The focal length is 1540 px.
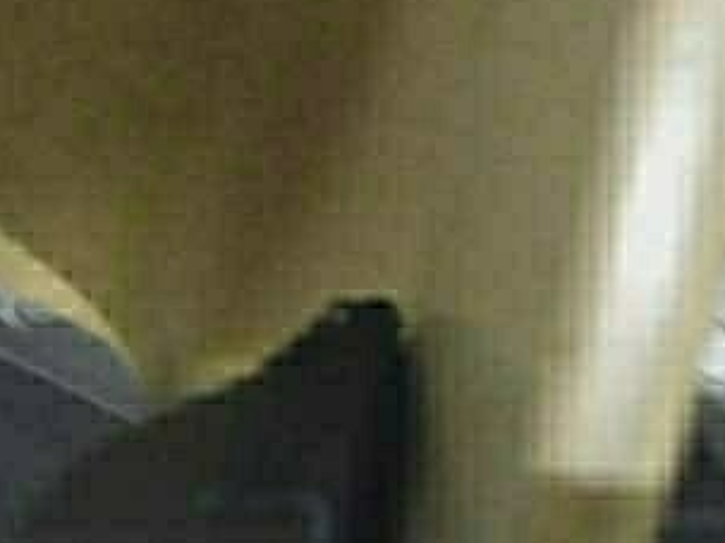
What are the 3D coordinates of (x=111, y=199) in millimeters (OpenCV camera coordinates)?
(-83, -24, 524)

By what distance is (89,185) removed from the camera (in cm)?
52.4

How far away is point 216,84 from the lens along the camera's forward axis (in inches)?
19.15

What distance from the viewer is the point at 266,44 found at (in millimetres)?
466

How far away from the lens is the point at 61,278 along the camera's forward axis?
54.6 centimetres

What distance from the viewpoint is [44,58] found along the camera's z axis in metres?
0.502

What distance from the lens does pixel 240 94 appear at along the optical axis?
48.0 cm

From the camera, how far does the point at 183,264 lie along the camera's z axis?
513 millimetres

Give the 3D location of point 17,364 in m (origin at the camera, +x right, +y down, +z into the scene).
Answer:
(-0.250, 0.068, 1.154)

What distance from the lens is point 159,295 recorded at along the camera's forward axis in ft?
1.712

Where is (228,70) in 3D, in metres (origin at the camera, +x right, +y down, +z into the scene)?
(-0.041, -0.062, 0.481)

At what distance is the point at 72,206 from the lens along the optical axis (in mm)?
531

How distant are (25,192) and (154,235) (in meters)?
0.049

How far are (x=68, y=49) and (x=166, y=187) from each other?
5.4 centimetres
